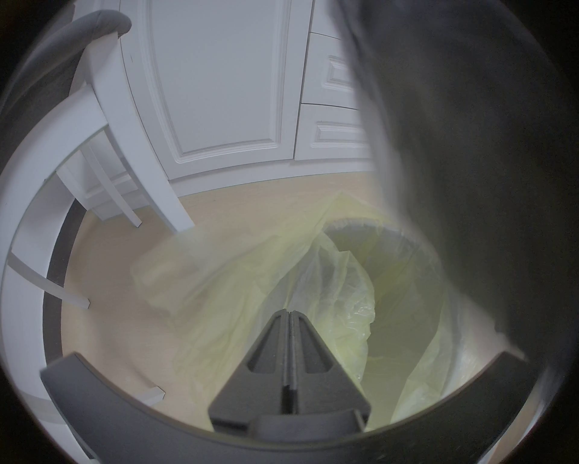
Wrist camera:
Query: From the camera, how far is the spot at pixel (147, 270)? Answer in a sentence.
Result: The depth of the spot at pixel (147, 270) is 0.324 meters.
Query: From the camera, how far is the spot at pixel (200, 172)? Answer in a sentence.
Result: The depth of the spot at pixel (200, 172) is 0.414 meters.
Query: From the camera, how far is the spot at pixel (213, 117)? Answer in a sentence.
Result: The depth of the spot at pixel (213, 117) is 0.305 meters.
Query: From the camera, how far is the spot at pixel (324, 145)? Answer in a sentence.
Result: The depth of the spot at pixel (324, 145) is 0.470 meters.
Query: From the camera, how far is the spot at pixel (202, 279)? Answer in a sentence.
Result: The depth of the spot at pixel (202, 279) is 0.317 meters.
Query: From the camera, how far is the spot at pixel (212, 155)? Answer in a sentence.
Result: The depth of the spot at pixel (212, 155) is 0.390 meters.
